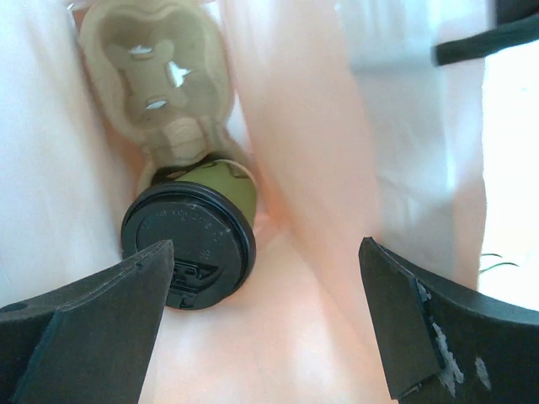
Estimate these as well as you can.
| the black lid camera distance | 20 cm |
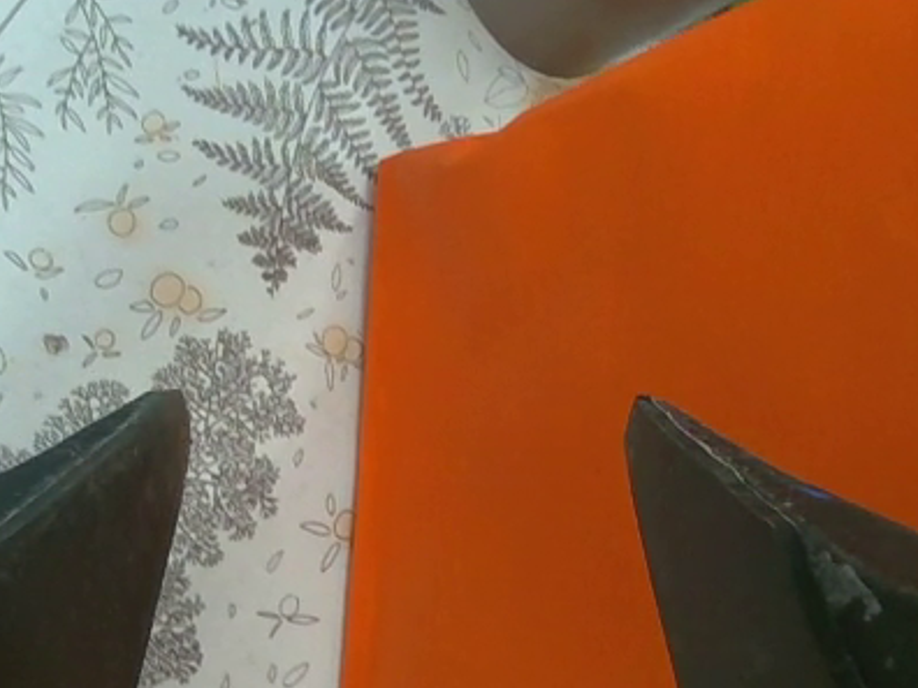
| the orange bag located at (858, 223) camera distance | 19 cm |
